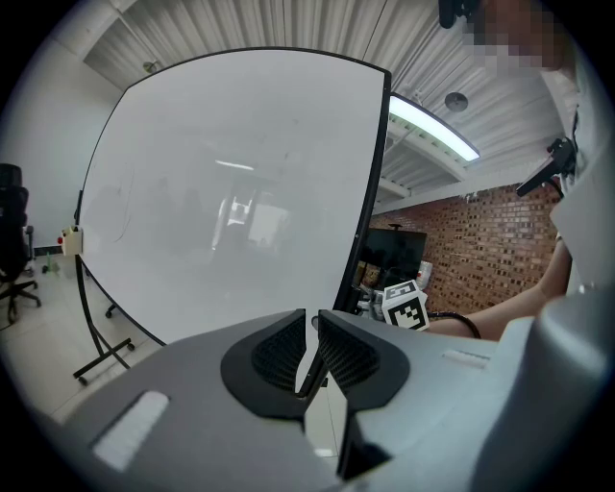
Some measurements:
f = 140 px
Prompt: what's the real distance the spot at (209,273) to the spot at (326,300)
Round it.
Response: Around 21 cm.

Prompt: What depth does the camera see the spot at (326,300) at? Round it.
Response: About 24 cm from the camera.

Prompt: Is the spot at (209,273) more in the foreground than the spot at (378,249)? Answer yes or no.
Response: yes

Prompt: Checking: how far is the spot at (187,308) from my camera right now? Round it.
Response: Around 21 cm.

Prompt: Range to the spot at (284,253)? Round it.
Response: It's about 23 cm away.

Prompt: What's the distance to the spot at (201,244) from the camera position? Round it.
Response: The spot at (201,244) sits about 21 cm away.

